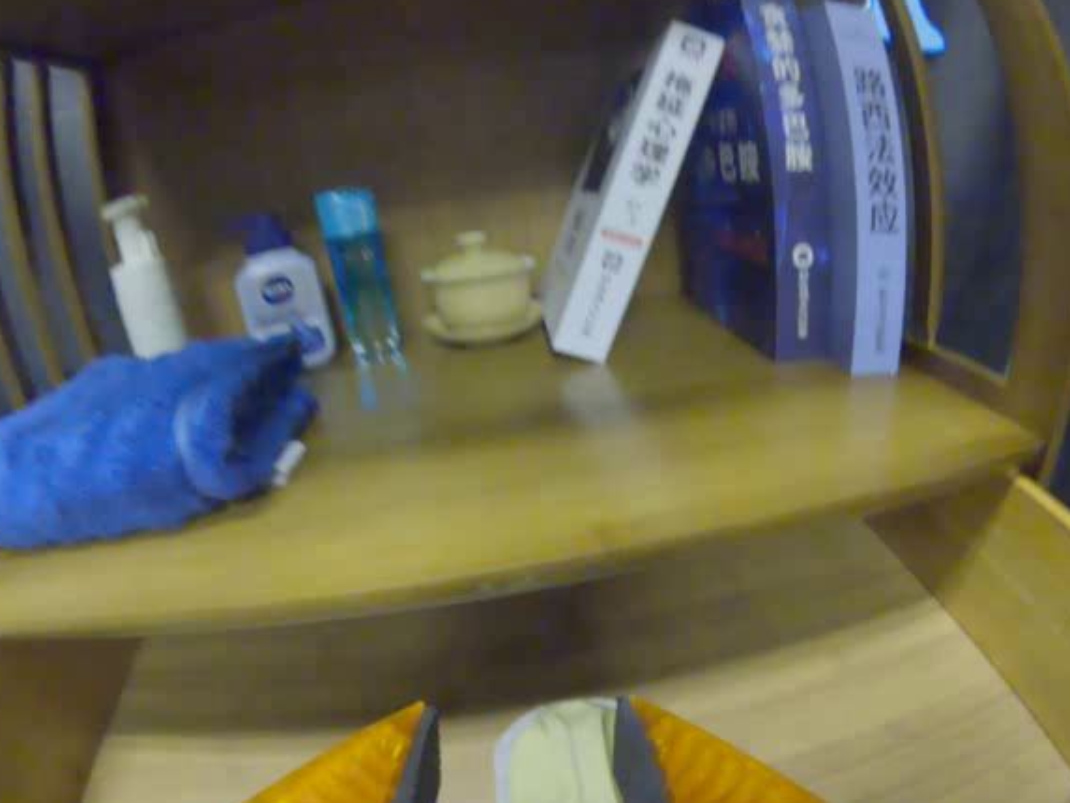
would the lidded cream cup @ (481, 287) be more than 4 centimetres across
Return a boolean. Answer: true
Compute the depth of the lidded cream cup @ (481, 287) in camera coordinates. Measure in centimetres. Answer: 37.2 centimetres
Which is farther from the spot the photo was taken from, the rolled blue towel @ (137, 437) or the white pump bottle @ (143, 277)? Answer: the white pump bottle
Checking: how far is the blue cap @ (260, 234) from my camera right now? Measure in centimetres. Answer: 36.9 centimetres
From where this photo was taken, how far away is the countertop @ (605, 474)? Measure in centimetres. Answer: 23.6 centimetres
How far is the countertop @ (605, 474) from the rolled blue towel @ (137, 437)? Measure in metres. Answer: 0.190 metres
